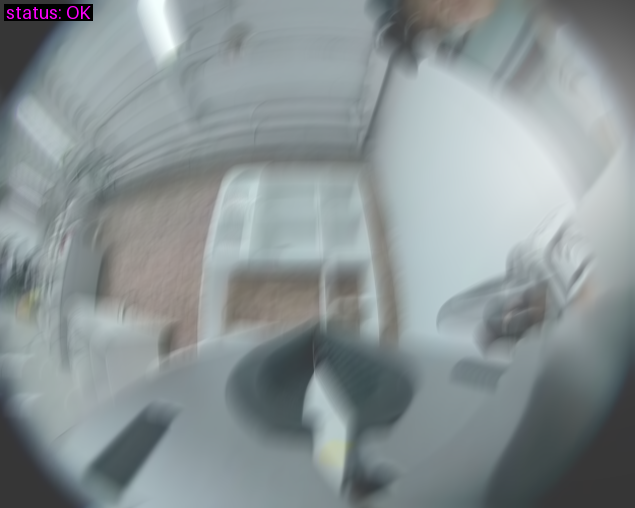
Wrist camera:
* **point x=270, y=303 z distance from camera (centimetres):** 106.0
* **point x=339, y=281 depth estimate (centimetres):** 112.8
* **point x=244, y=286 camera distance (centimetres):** 108.1
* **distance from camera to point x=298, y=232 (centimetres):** 114.6
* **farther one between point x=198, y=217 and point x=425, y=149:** point x=198, y=217
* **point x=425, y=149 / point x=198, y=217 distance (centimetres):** 188.9
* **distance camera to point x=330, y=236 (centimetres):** 114.9
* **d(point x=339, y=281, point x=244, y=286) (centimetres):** 72.1
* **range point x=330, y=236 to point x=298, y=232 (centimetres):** 24.8
